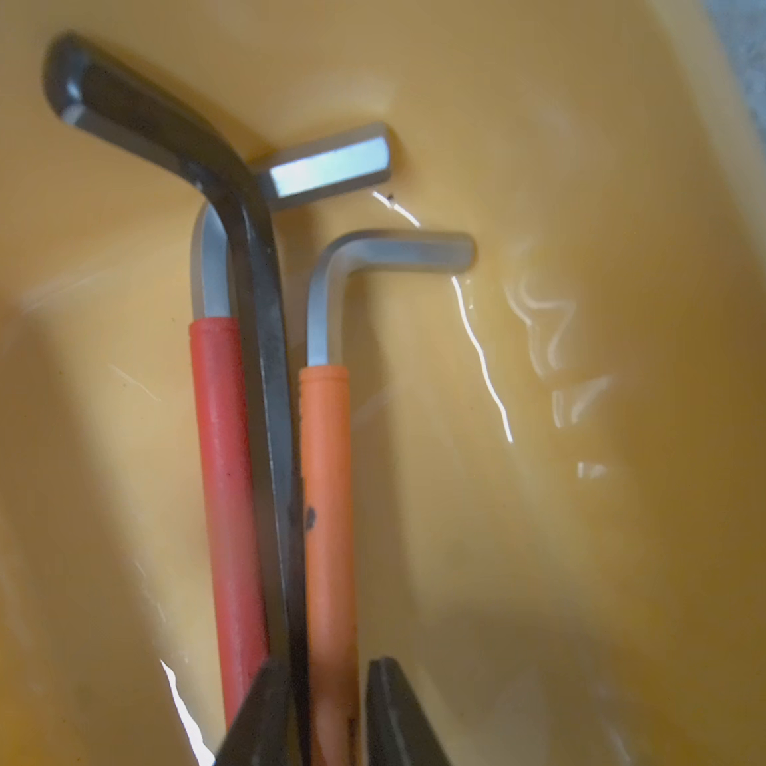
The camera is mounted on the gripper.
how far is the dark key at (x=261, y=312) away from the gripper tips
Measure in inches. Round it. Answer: roughly 3 inches
